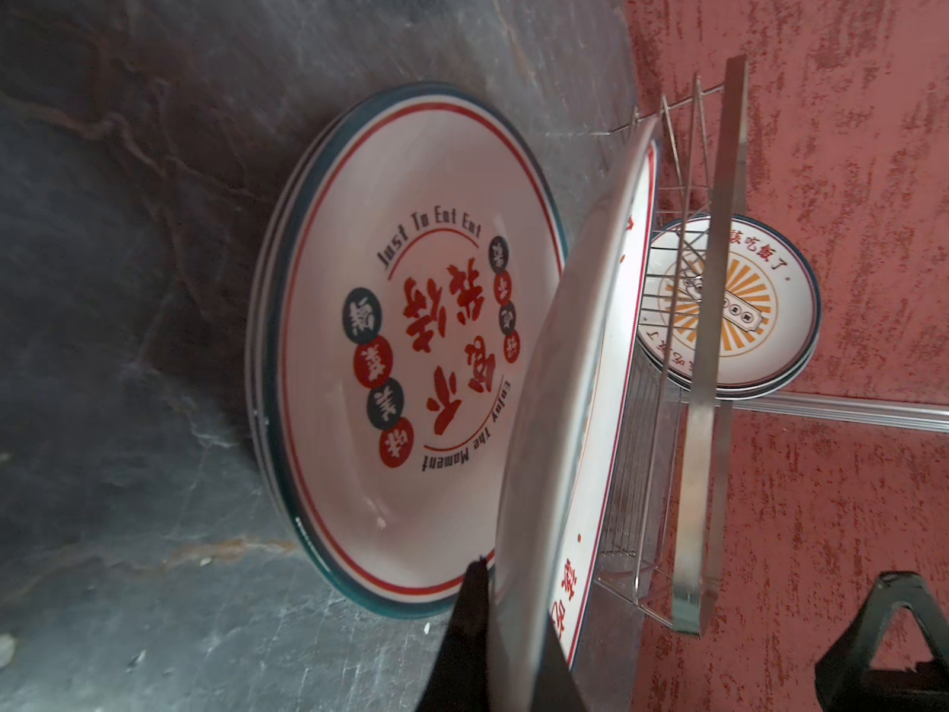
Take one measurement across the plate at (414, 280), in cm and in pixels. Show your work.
Physical size ≈ 16.5 cm
Edges: (339, 588), (458, 90)
Apparent size = sqrt((458 - 339)^2 + (588 - 90)^2) = 512 px
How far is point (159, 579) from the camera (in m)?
0.107
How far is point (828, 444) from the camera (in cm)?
77.8
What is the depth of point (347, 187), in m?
0.121
